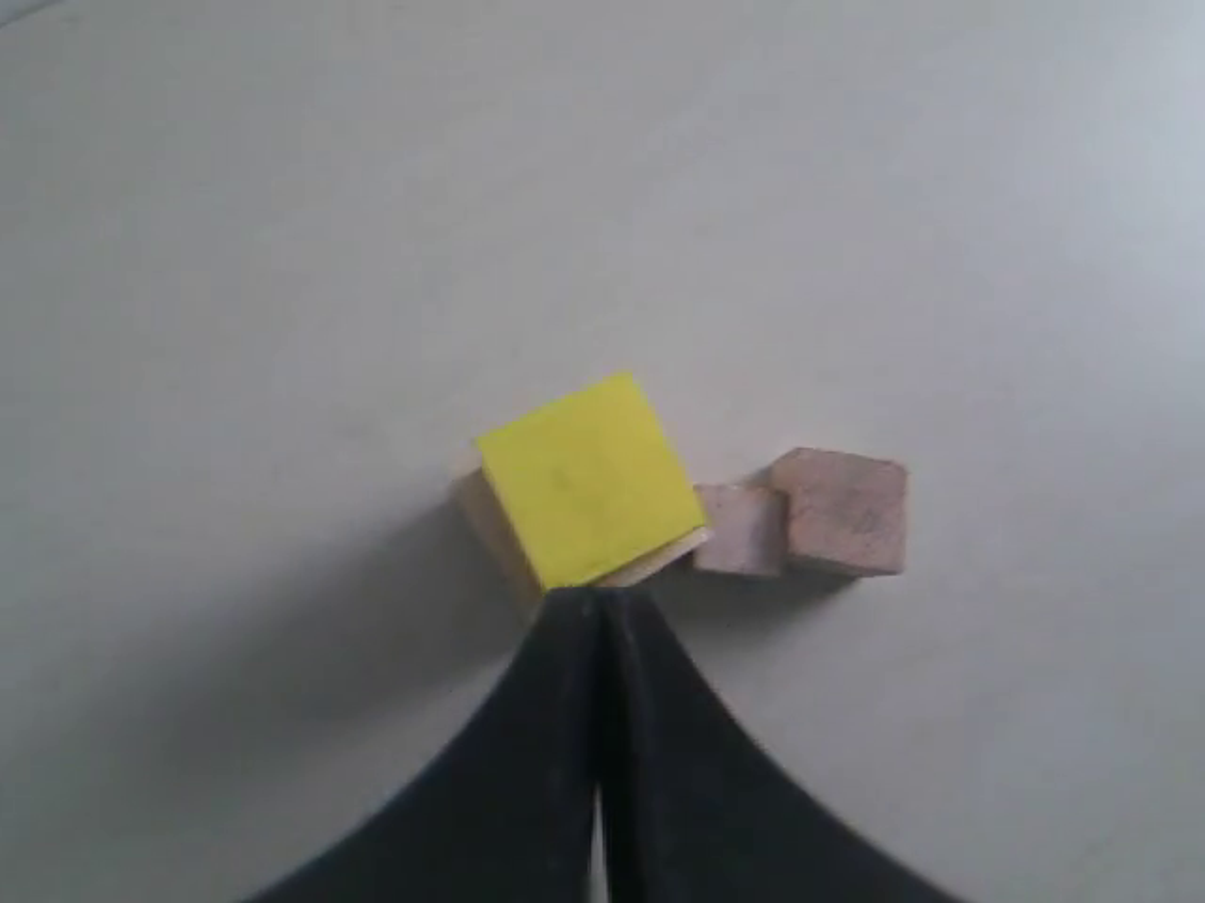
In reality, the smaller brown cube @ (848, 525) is 4.9 cm wide.
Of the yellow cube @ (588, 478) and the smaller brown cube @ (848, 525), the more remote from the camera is the smaller brown cube.
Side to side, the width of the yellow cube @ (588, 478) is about 5.7 cm.
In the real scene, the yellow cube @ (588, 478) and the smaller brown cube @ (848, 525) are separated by 14.7 cm, point to point.
